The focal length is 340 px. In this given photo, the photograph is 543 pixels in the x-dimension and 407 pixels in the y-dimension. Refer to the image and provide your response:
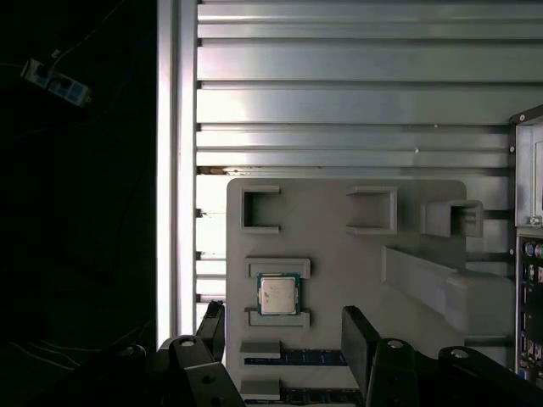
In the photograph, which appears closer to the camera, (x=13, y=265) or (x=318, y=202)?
(x=318, y=202)

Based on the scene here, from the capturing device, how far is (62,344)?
1162mm

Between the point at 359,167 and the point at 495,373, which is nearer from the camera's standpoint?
the point at 495,373

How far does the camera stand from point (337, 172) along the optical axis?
1.026 feet

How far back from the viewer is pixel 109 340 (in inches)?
45.62

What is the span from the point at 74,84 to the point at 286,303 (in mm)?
1215

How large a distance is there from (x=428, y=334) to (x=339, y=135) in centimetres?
20.0

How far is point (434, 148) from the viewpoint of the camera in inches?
12.18

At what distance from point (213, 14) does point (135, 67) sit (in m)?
0.982

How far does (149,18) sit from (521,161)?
123.5 cm

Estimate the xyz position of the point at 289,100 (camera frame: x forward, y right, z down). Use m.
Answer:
(0.311, 0.019, -0.102)

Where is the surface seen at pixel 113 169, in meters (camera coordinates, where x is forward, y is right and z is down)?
(1.150, -0.538, -0.140)

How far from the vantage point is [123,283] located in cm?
115.6

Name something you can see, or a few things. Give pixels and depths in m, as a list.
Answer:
- dark blue strip (297, 358): 0.289 m
- slatted metal table (340, 103): 0.310 m
- grey tray (340, 279): 0.304 m
- cpu (277, 295): 0.292 m

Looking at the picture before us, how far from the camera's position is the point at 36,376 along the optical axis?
3.823ft

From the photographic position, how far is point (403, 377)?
0.087 m

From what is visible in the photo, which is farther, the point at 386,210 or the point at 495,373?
the point at 386,210

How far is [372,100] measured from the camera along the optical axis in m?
0.310
